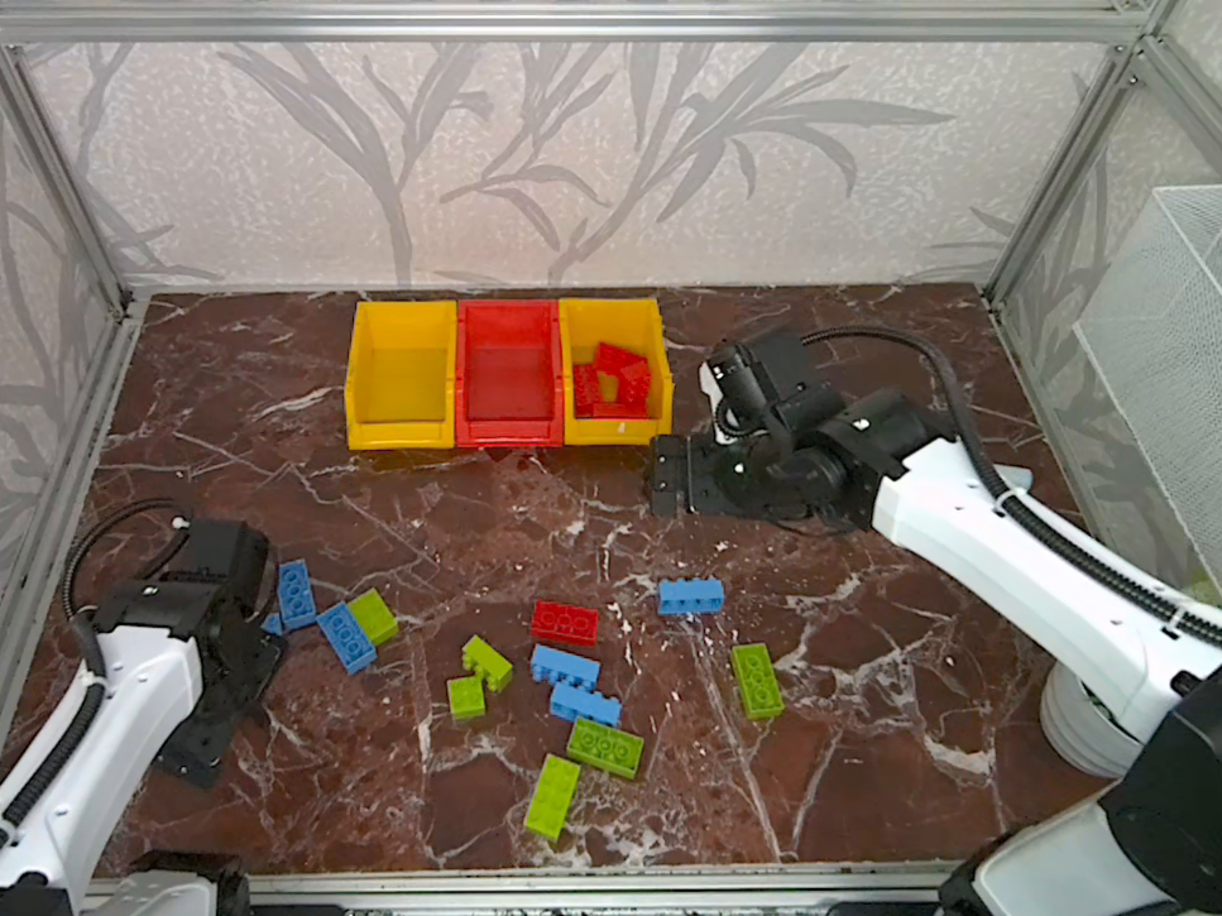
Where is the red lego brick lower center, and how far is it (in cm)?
(578, 627), 92.2 cm
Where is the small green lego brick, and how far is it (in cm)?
(465, 699), 87.4 cm
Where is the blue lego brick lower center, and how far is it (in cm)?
(568, 700), 85.7 cm
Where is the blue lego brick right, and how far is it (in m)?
(679, 596), 0.932 m
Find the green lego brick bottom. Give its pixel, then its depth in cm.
(547, 811), 81.3 cm
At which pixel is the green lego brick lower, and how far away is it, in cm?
(600, 748), 84.1 cm
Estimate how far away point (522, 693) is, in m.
0.893
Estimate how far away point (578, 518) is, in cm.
101.6
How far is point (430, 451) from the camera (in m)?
1.072
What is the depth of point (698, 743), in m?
0.863
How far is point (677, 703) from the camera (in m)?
0.886
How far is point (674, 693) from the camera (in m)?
0.895
